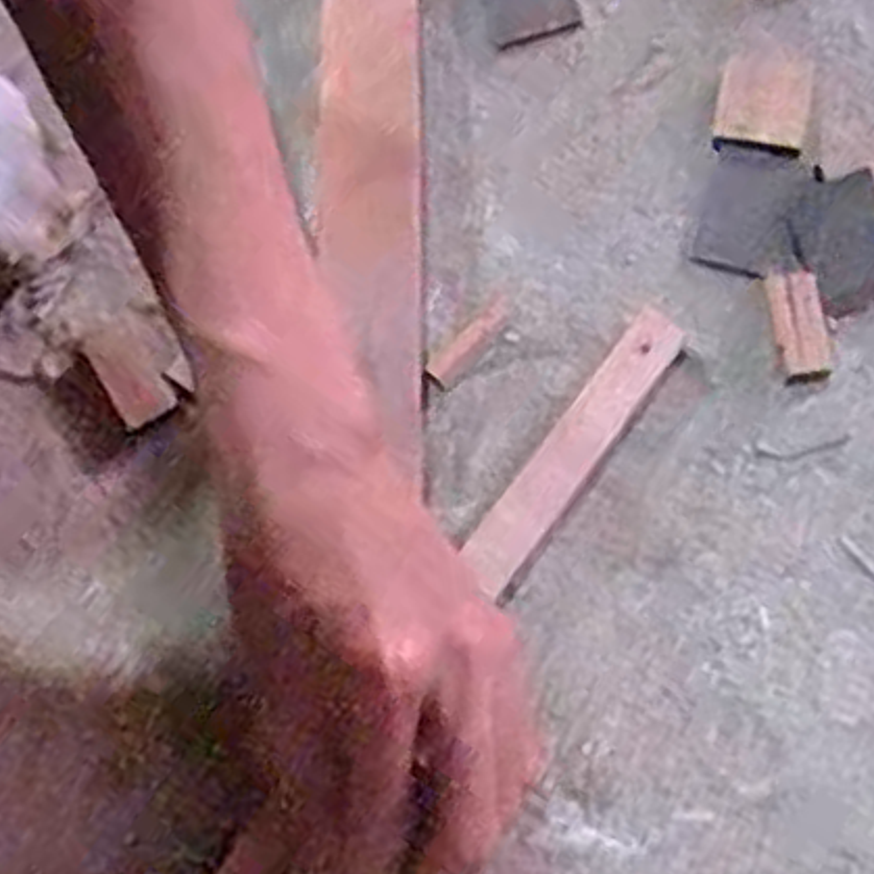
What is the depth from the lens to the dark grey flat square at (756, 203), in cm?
50.7
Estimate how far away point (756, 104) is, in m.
0.511
